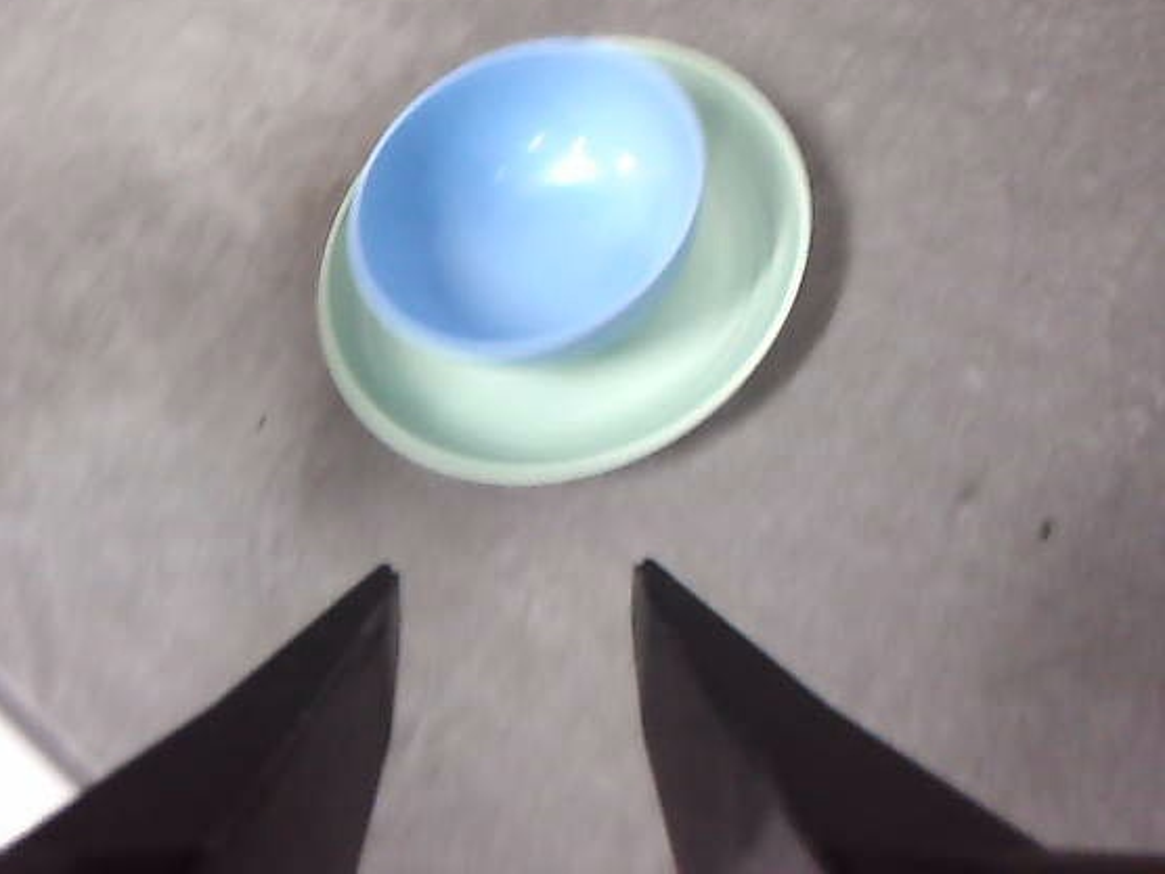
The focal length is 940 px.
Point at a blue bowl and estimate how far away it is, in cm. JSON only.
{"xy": [529, 202], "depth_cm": 39.2}
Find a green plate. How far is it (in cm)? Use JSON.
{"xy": [562, 418], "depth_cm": 35.9}
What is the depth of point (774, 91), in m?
0.396
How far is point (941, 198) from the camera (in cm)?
35.1
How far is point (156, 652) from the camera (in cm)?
38.2
